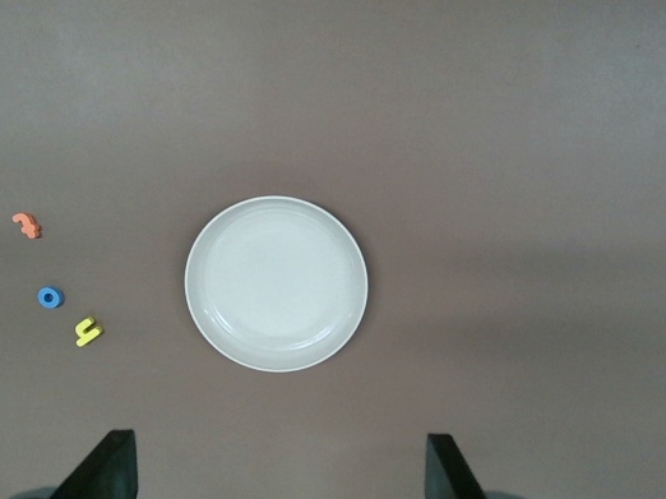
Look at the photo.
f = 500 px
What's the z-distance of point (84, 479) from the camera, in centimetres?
About 11.6 cm from the camera.

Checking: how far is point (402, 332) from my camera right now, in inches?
Around 22.3 in.

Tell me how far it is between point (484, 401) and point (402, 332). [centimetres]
roughly 13.2 cm

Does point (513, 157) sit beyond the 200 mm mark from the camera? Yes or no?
yes

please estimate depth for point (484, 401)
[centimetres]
Around 58.3 cm.

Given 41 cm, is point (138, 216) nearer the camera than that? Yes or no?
no

